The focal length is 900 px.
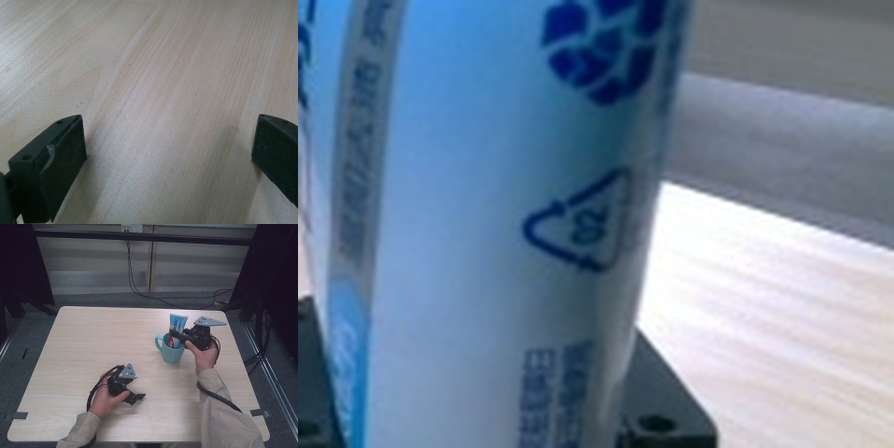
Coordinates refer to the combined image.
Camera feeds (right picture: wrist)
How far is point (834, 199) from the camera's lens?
1.654 metres

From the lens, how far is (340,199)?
63 mm

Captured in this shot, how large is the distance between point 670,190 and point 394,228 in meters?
0.370

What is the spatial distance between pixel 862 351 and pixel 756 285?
4.9 cm

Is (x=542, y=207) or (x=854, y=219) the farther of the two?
(x=854, y=219)

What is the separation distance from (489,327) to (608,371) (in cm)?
1.0

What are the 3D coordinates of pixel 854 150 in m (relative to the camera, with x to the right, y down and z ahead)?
(0.434, -0.124, 1.750)

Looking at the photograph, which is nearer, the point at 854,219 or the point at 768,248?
the point at 768,248

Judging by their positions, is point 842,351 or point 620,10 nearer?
point 620,10

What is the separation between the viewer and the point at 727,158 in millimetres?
1801

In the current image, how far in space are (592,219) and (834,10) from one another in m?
1.424

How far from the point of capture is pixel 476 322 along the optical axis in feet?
0.200

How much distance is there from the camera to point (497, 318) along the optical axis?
6.1 cm

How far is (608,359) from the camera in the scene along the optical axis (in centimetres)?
6.5

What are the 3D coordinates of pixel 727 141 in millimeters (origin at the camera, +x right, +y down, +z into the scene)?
(236, -153, 1850)

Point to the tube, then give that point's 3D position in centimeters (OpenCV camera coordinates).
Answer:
(485, 232), at (-0.7, 0.0, 5.8)

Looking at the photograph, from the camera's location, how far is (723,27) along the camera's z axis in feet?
4.977

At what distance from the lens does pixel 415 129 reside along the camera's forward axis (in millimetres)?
57
